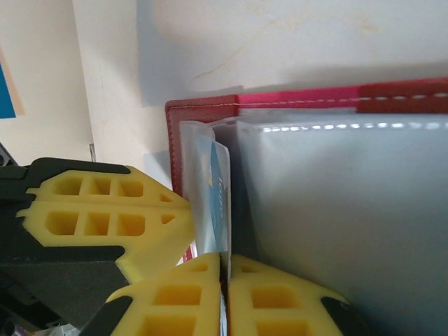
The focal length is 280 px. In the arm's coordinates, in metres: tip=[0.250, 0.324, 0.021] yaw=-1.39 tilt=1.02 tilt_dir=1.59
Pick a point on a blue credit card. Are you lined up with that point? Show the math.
Blue credit card: pixel (220, 189)
Where the gripper would land if lowered vertically: (254, 255)
Gap right in the picture ~ 0.000 m
Gap up in the picture ~ 0.028 m
Picture right, in the arm's axes = (cos(yaw), sin(yaw)) = (cos(-1.39), sin(-1.39)) = (0.180, -0.984)
Picture up, in the arm's axes = (-sin(yaw), cos(yaw)) = (0.984, 0.180)
Move = gap right * picture right + gap up * picture up = 0.000 * (0.180, -0.984) + 0.028 * (0.984, 0.180) = (0.028, 0.005) m
New position = tip + move = (0.250, 0.324) + (0.028, 0.005) = (0.278, 0.329) m
Distance to move = sqrt(0.028**2 + 0.005**2) = 0.028 m
Lined up (within 0.02 m)? 0.028 >= 0.02, so no
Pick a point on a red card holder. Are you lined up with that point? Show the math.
Red card holder: pixel (203, 108)
Where the gripper would land if lowered vertically: (254, 255)
Gap right in the picture ~ -0.032 m
Gap up in the picture ~ 0.049 m
Picture right, in the arm's axes = (cos(yaw), sin(yaw)) = (cos(-1.39), sin(-1.39)) = (0.180, -0.984)
Picture up, in the arm's axes = (-sin(yaw), cos(yaw)) = (0.984, 0.180)
Move = gap right * picture right + gap up * picture up = -0.032 * (0.180, -0.984) + 0.049 * (0.984, 0.180) = (0.042, 0.040) m
New position = tip + move = (0.250, 0.324) + (0.042, 0.040) = (0.292, 0.364) m
Distance to move = sqrt(0.042**2 + 0.040**2) = 0.058 m
Lined up (within 0.02 m)? 0.058 >= 0.02, so no
